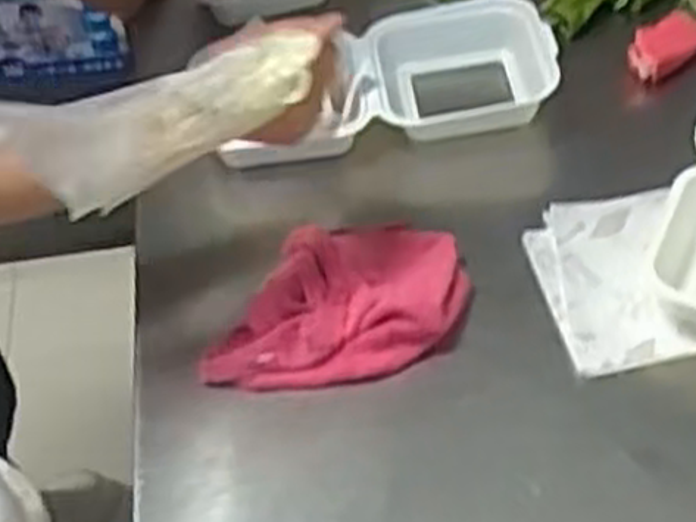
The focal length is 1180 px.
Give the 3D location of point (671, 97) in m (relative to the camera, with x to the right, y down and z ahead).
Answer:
(0.255, -0.129, 0.913)

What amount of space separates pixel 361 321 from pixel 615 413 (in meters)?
0.176

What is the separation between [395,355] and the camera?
0.774 metres

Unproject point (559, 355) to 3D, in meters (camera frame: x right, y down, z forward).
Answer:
(0.141, 0.062, 0.770)

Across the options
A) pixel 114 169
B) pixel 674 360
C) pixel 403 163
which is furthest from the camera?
pixel 403 163

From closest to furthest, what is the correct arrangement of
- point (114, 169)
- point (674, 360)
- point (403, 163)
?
point (114, 169) → point (674, 360) → point (403, 163)

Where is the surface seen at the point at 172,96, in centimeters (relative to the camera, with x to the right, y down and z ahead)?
(-9.3, -8.9, 64.9)

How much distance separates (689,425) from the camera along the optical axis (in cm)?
73.2

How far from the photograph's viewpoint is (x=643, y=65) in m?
0.923

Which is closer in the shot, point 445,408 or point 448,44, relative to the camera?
point 445,408

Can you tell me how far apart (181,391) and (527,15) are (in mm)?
395

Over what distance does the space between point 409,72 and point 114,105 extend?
12.94 inches

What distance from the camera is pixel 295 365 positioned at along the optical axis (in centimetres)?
77.4

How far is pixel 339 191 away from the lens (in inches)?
35.57

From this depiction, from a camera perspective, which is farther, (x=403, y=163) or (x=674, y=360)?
(x=403, y=163)

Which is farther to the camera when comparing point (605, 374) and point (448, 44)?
point (448, 44)

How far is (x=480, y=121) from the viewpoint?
0.877 m

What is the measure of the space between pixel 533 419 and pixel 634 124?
286mm

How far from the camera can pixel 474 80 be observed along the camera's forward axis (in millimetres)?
933

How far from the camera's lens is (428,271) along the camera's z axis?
0.788 m

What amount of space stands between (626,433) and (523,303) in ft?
0.372

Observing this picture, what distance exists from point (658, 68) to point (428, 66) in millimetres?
183

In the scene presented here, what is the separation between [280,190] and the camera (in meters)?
0.897
